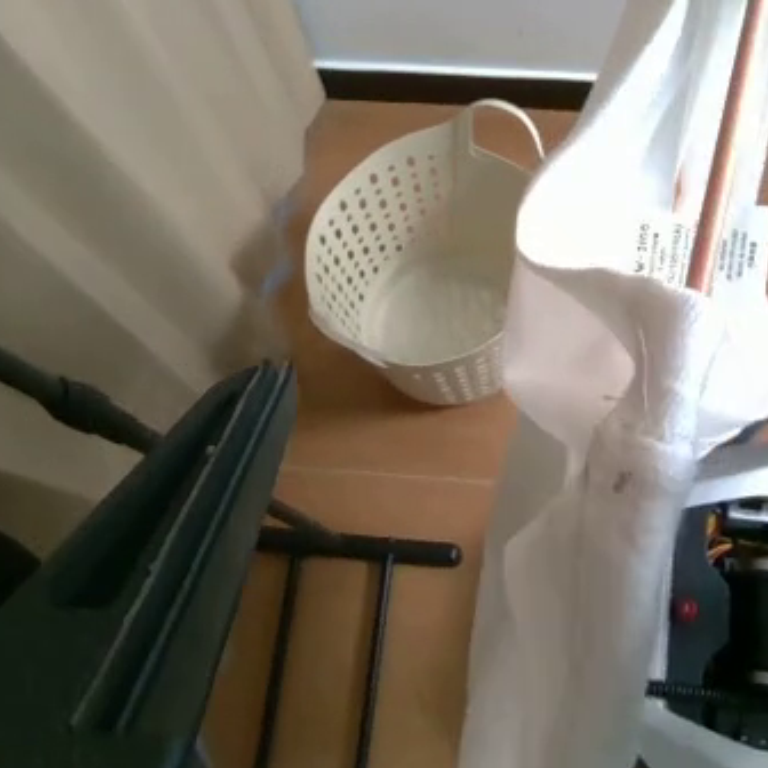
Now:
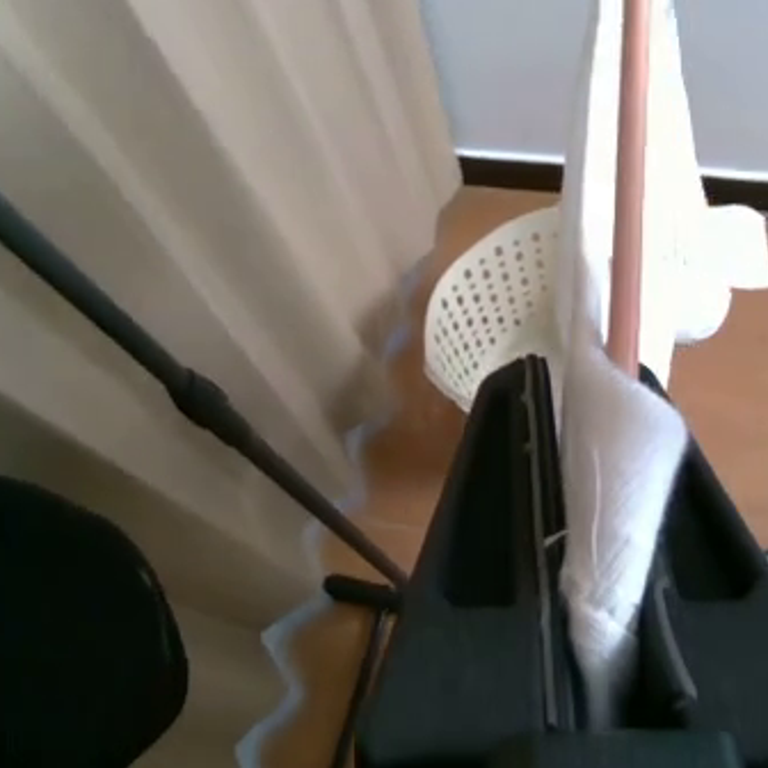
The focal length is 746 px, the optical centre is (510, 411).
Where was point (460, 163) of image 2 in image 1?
[321, 76]
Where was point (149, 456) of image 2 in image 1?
[28, 446]
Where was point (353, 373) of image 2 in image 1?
[235, 316]
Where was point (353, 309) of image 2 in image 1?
[227, 249]
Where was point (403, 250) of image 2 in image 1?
[272, 181]
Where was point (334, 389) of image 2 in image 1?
[218, 336]
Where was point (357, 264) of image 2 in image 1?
[224, 203]
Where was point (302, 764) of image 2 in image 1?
[239, 710]
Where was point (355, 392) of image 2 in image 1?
[240, 335]
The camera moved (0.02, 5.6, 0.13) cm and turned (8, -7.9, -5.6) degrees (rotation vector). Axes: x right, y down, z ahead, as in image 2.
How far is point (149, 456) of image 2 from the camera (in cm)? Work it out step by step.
In image 1: (28, 446)
Lens distortion: small
Without the rotation = (28, 446) rotated by (-8, 7.9, 5.6) degrees = (152, 505)
Parallax in y = 505 - 456 = 49 px
Pixels from centre = 505 - 411 = 94 px
Depth = (focal length * move down - pixels from centre * move ahead) / parallax = (746 * 5.6 - 94 * 0.13) / 49 = (4177.6 - 12.22) / 49 = 4165.38 / 49 = 85.0 cm
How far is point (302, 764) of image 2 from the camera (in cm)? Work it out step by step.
In image 1: (239, 710)
Lens distortion: small
Without the rotation = (239, 710) rotated by (-8, 7.9, 5.6) degrees = (304, 798)
Parallax in y = 798 - 764 = 34 px
Pixels from centre = 798 - 411 = 387 px
Depth = (focal length * move down - pixels from centre * move ahead) / parallax = (746 * 5.6 - 387 * 0.13) / 34 = (4177.6 - 50.31) / 34 = 4127.29 / 34 = 121.4 cm
